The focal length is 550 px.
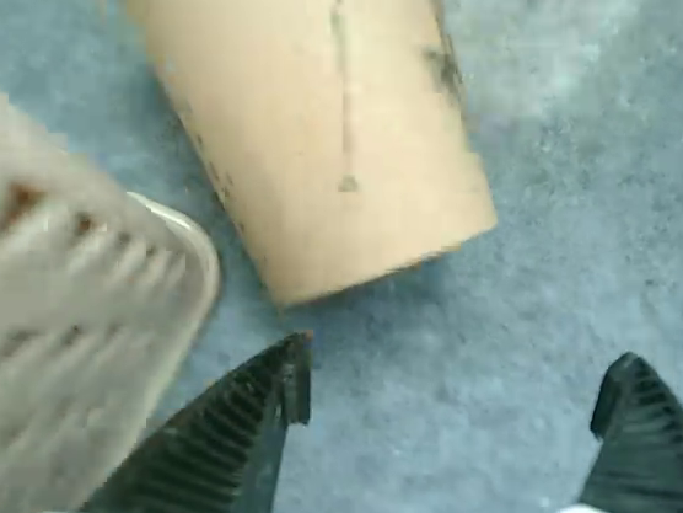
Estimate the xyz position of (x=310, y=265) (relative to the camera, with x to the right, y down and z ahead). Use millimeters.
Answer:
(-6, 2, 111)

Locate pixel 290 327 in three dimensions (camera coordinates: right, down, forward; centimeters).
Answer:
(-1.4, 2.0, 15.7)

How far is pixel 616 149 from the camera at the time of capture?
0.164 meters

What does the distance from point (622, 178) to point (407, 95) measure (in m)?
0.091

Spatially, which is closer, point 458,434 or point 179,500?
point 179,500

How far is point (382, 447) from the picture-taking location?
152 mm

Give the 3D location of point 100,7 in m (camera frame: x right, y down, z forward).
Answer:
(-0.074, -0.077, 0.172)

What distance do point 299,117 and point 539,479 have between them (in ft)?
0.380

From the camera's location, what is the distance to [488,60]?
0.555ft

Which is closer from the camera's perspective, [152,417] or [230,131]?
[230,131]

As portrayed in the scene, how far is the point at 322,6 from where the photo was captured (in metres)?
0.100

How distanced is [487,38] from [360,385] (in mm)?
112

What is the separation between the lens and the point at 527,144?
0.165m

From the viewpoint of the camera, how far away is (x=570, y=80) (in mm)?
168

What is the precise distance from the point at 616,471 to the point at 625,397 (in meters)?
0.021

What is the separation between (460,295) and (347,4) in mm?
87

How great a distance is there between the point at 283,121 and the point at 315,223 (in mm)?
20

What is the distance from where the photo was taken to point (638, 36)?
0.170 m

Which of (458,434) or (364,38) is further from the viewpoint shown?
(458,434)

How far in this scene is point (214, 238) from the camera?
0.160 m

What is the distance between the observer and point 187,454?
90 mm
